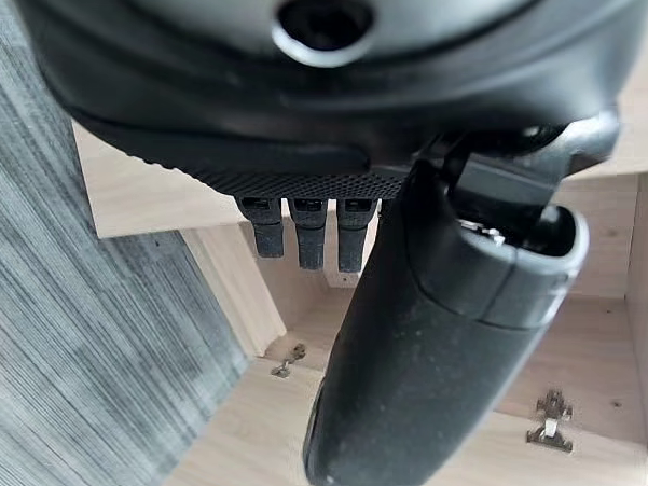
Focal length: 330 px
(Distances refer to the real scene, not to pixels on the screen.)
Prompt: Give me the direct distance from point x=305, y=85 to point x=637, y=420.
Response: 58.6 centimeters

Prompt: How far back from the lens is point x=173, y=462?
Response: 63.5 centimeters

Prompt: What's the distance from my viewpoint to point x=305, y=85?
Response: 4.8 centimeters

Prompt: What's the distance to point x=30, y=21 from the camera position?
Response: 4.7 centimeters

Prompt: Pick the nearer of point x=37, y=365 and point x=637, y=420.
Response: Point x=637, y=420

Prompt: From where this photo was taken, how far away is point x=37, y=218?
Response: 57.7 centimeters

